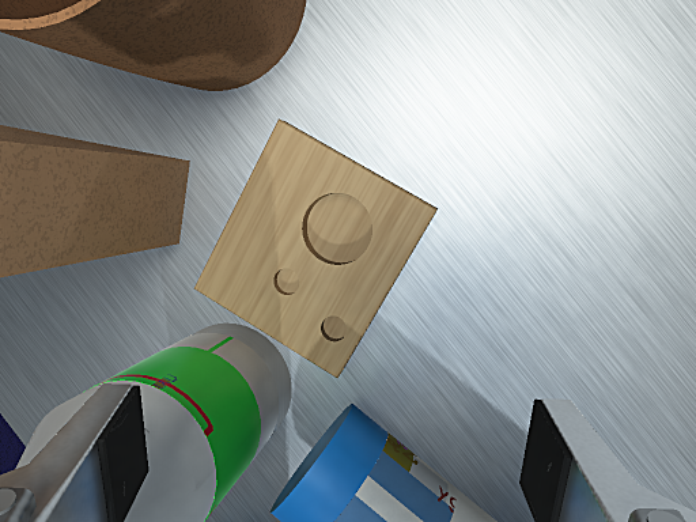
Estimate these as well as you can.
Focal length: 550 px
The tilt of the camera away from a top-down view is 14°.
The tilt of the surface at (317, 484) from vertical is 74°.
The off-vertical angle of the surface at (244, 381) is 0°.
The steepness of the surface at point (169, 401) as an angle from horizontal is 89°.
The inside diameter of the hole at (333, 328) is 0.4 in.
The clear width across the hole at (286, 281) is 0.4 in.
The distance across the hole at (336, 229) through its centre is 1.0 in.
